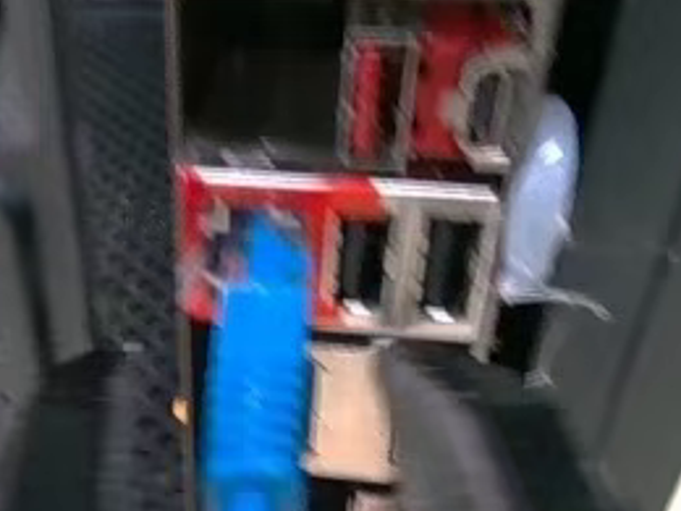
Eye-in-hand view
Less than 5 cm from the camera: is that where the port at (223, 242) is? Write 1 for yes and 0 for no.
0
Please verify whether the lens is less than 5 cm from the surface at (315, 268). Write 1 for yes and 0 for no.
0
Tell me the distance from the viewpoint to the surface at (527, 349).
13.0 cm.
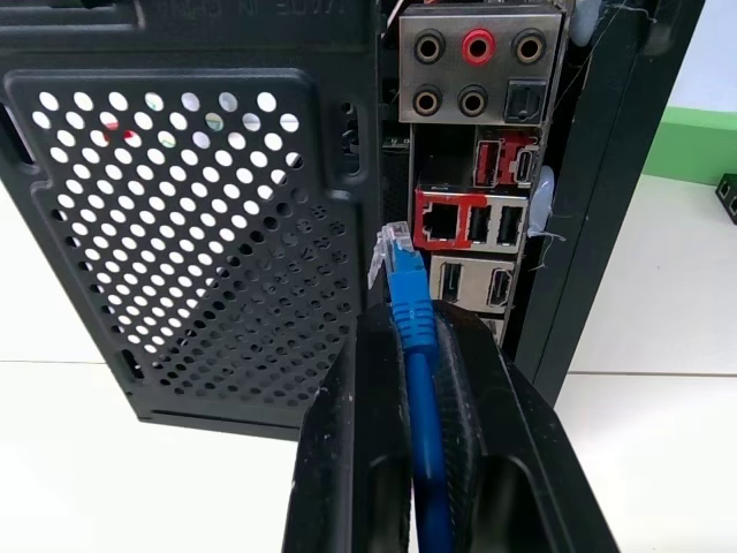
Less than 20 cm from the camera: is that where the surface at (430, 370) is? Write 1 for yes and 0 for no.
1
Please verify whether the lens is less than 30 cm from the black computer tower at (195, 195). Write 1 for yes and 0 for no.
1
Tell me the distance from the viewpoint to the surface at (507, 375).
6.8 cm.
